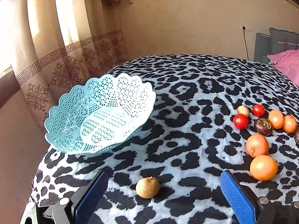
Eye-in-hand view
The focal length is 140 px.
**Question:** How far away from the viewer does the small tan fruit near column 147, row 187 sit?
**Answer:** About 15.3 cm

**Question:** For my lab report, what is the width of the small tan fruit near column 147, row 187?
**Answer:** About 2.9 cm

